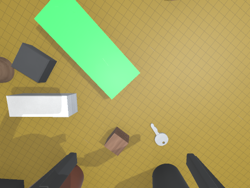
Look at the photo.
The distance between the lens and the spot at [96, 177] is 221 mm.
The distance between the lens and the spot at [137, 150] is 209 mm.
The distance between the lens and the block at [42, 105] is 182 mm.
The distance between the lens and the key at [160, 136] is 200 mm.
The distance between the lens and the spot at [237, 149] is 195 mm.
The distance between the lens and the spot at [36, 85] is 210 mm.
